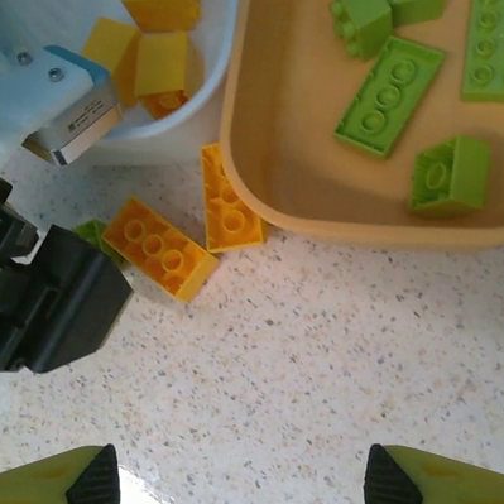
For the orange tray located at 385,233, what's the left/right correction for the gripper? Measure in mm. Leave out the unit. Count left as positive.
-60
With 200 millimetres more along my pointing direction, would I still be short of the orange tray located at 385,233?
no
